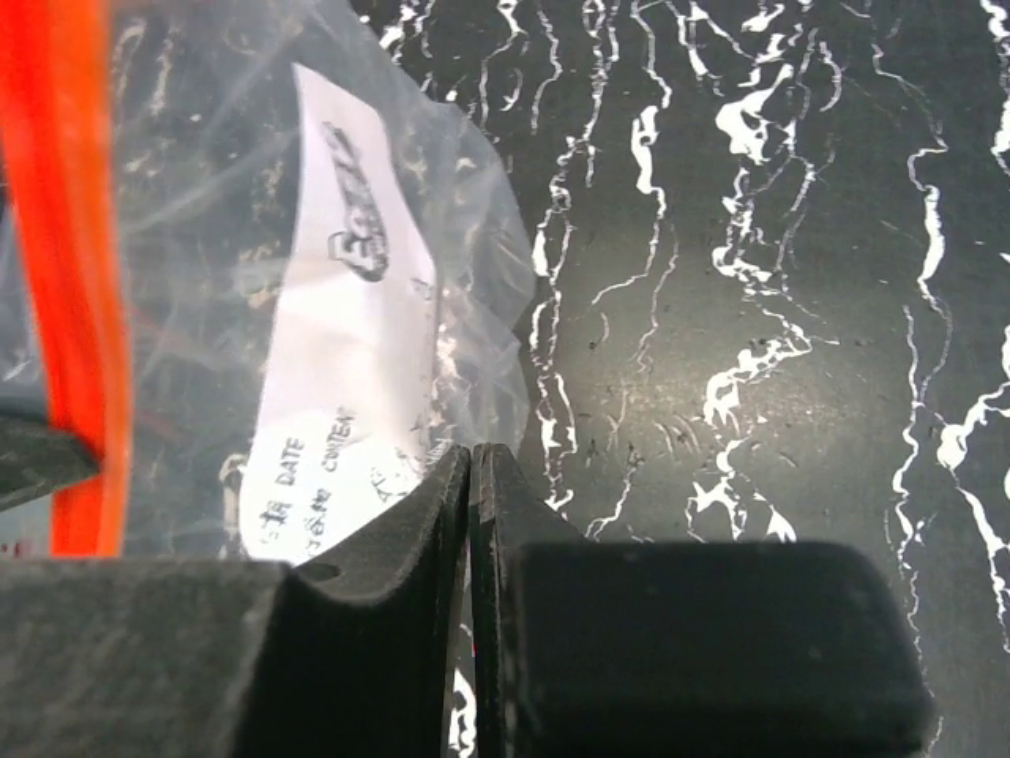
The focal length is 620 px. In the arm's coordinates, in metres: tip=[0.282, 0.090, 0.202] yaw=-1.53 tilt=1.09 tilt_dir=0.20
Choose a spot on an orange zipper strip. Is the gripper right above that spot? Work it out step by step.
Orange zipper strip: pixel (74, 330)
Going straight down, the gripper lands at: (583, 481)
Error right in the image: about -0.073 m
Error up in the image: about 0.024 m
Image right, in the arm's axes = (cos(yaw), sin(yaw)) = (cos(-1.53), sin(-1.53)) = (0.041, -0.999)
Image up, in the arm's axes = (-sin(yaw), cos(yaw)) = (0.999, 0.041)
Move = error right * image right + error up * image up = -0.073 * (0.041, -0.999) + 0.024 * (0.999, 0.041) = (0.021, 0.074) m
New position = tip + move = (0.282, 0.090) + (0.021, 0.074) = (0.303, 0.164) m
Distance to move = sqrt(0.021^2 + 0.074^2) = 0.077 m
Lined up (within 0.02 m)? 0.077 >= 0.02, so no
